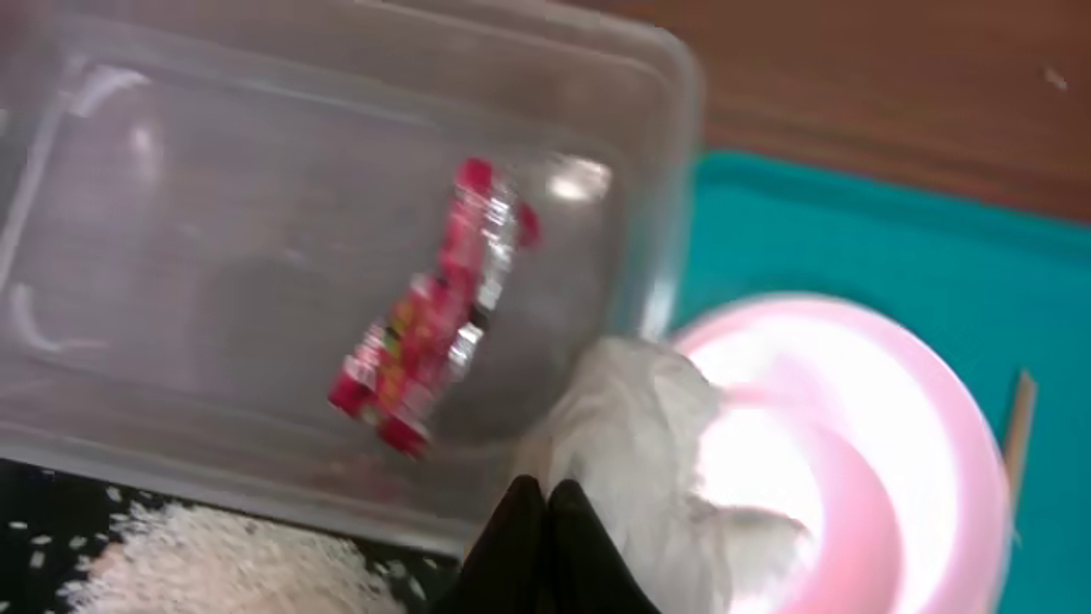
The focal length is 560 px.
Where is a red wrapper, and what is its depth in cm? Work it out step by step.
Position in the image: (428, 307)
Edges: (374, 424), (502, 177)
Size in the image = √((502 - 374)² + (424 - 177)²) = 278 px
True size ≈ 12.1 cm
Depth = focal length × true size / size in the image = 560 × 12.1 / 278 = 24.4 cm
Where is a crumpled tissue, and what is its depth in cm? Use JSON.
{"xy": [657, 446], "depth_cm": 10.3}
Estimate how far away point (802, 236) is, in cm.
29.0
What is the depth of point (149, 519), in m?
0.27
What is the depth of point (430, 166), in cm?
28.8
